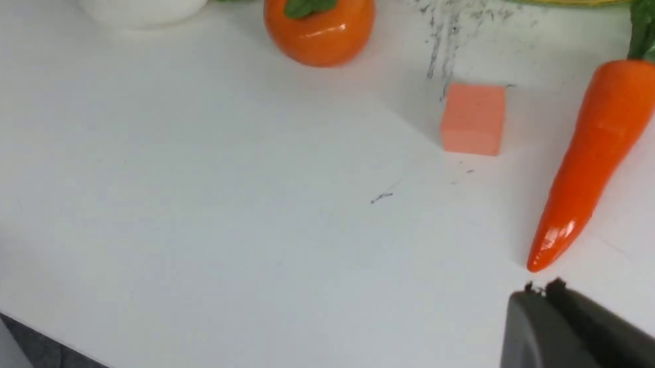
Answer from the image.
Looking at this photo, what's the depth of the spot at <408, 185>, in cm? 42.3 centimeters.
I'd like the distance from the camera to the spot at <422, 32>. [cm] 47.0 centimeters.
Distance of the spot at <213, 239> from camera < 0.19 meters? No.
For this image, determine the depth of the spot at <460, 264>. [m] 0.391 meters.
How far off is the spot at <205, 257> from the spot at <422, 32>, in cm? 24.1 centimeters.
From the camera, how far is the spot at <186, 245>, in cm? 45.7 centimeters.
